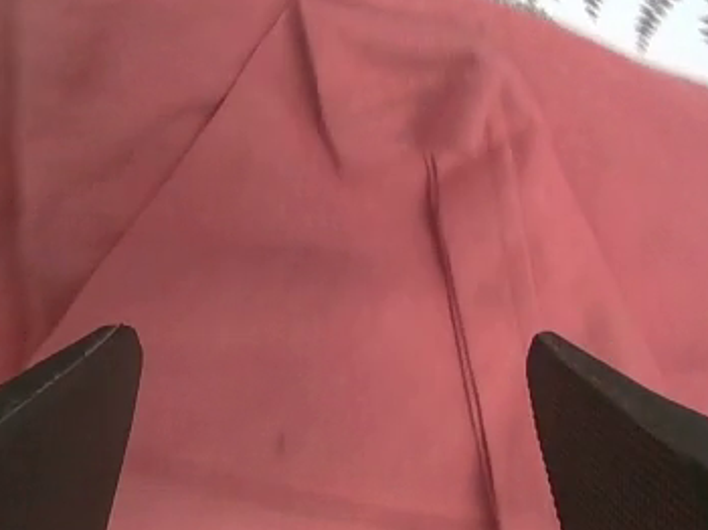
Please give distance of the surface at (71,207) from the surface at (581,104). 14.2 centimeters
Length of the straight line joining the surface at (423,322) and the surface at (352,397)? 2.8 centimeters
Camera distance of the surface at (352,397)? 21.8 centimeters
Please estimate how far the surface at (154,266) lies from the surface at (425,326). 7.6 centimeters
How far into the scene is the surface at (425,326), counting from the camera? 22.2 centimeters
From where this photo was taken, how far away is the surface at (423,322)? 22.1 centimeters
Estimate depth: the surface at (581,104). 22.6 centimeters
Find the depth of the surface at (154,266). 20.3 centimeters
